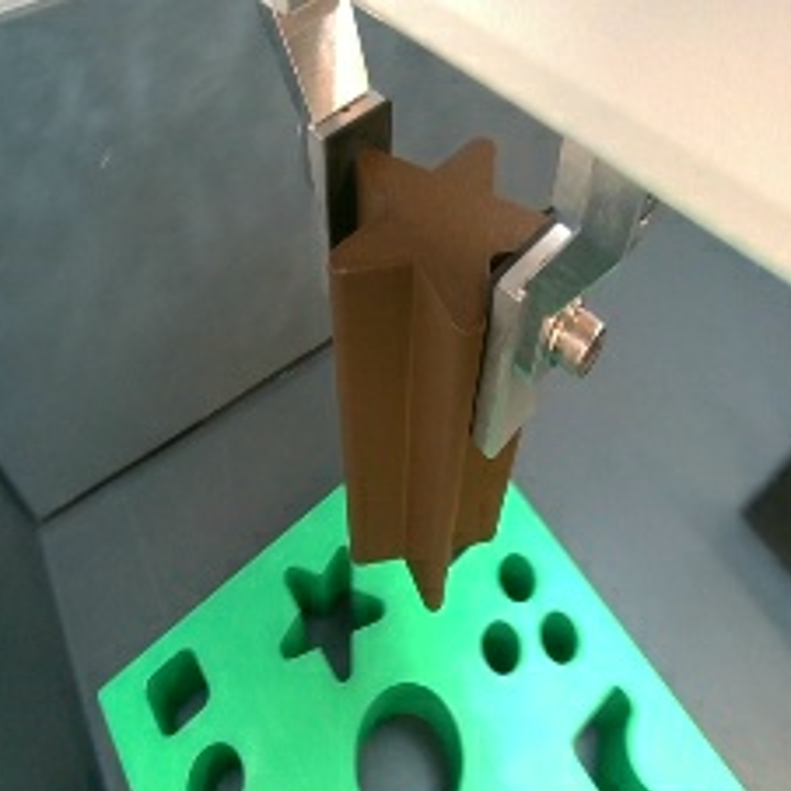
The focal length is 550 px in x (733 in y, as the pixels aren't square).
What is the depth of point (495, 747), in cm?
26.2
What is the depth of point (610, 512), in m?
0.373
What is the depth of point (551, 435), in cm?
39.8
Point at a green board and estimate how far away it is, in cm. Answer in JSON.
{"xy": [561, 743], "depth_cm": 26.4}
